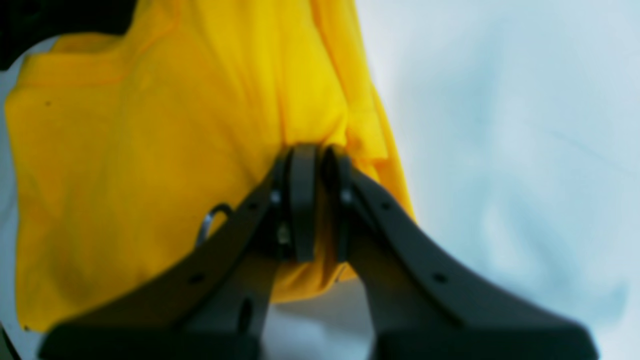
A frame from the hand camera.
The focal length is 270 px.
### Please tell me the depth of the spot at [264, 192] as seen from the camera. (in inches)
3.5 in.

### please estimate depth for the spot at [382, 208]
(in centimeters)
8.0 cm.

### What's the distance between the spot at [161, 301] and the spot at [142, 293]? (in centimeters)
0.5 cm.

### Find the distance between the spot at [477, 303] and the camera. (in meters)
0.051 m.

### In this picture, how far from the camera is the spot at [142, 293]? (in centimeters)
5.4 cm.

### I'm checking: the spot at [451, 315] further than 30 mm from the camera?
Yes.

